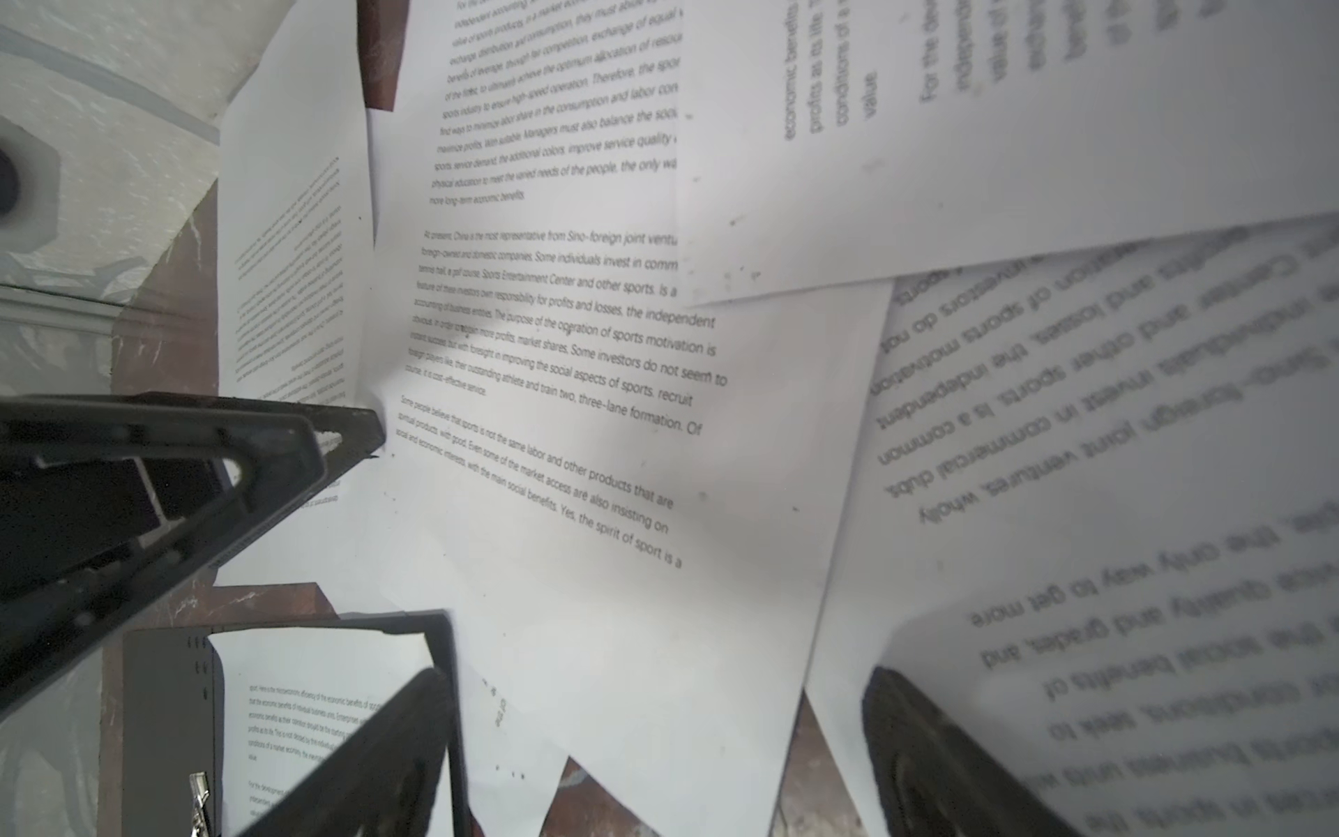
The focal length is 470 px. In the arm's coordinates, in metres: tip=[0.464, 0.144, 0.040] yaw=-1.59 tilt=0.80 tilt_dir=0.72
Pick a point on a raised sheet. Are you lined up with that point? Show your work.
Raised sheet: at (1160, 653)
Where the gripper would land if it went straight down: (711, 647)
Offset right in the picture ≈ 0.080 m
Offset up in the picture ≈ 0.015 m
Picture right, in the arm's axes = (cos(yaw), sin(yaw)) = (cos(-1.59), sin(-1.59)) = (-0.019, -1.000)
Picture up, in the arm's axes = (-sin(yaw), cos(yaw)) = (1.000, -0.019)
Move = offset right × picture right + offset up × picture up = 0.080 × (-0.019, -1.000) + 0.015 × (1.000, -0.019) = (0.013, -0.080) m
Goal = tip + move = (0.464, 0.144) + (0.013, -0.080) = (0.477, 0.064) m
Distance to move = √(0.013² + (-0.080)²) = 0.081 m
Lined up (within 0.02 m)? 0.081 ≥ 0.02, so no
